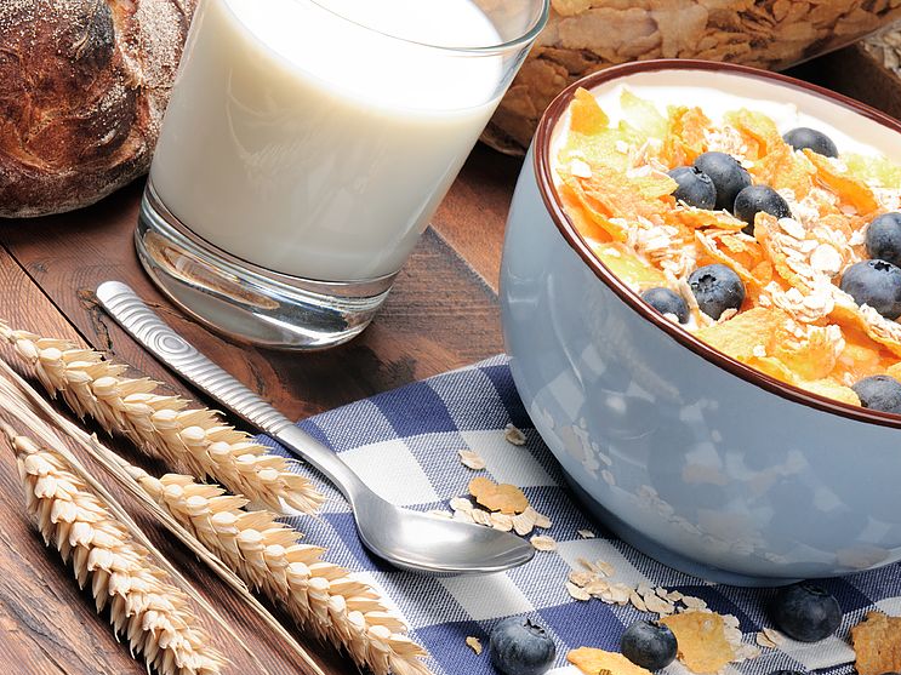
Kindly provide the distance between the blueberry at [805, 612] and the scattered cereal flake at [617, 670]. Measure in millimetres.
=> 50 mm
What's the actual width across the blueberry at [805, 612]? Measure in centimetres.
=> 1.6 cm
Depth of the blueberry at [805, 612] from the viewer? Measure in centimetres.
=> 44.2 cm
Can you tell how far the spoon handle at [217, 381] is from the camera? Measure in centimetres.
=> 44.5 cm
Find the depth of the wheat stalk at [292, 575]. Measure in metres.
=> 0.394 m
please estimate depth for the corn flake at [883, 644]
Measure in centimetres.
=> 44.9 cm
